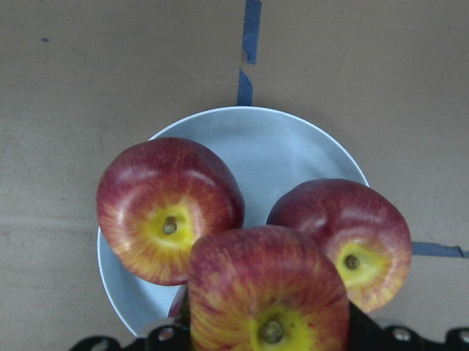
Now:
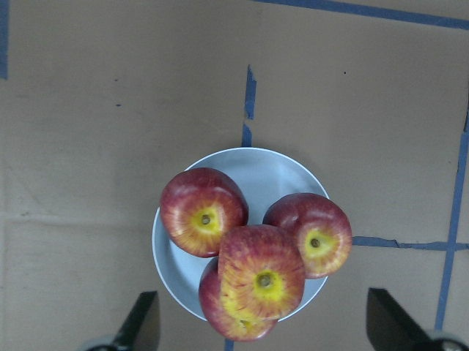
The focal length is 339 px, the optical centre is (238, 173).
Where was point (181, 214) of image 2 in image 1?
[126, 218]
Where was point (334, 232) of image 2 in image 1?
[386, 246]
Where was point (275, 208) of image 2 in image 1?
[286, 203]
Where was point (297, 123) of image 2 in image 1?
[323, 71]
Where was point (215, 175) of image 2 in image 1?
[187, 151]
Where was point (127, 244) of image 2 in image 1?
[68, 251]
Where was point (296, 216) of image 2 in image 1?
[323, 220]
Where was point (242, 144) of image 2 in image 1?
[237, 102]
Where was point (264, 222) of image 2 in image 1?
[269, 223]
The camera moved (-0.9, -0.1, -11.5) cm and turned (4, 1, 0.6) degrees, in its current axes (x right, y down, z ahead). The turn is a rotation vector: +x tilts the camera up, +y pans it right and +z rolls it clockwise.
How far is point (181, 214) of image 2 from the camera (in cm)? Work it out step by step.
Match in image 1: (126, 218)
Lens distortion: small
Without the rotation = (126, 218) rotated by (-4, -1, -0.6) degrees = (119, 244)
Shift in x = 119 - 181 = -62 px
Pixels from centre = 119 - 238 = -119 px
Depth = (focal length * move right - pixels from centre * move ahead) / shift = (339 * (-0.9) - (-119) * (-11.5)) / (-62) = (-305.1 - 1368.5) / (-62) = -1673.6 / (-62) = 27.0 cm
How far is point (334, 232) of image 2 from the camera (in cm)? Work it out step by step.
Match in image 1: (386, 246)
Lens distortion: small
Without the rotation = (386, 246) rotated by (-4, -1, -0.6) degrees = (382, 269)
Shift in x = 382 - 334 = 48 px
Pixels from centre = 382 - 238 = 144 px
Depth = (focal length * move right - pixels from centre * move ahead) / shift = (339 * (-0.9) - 144 * (-11.5)) / 48 = (-305.1 - (-1656)) / 48 = 1350.9 / 48 = 28.1 cm
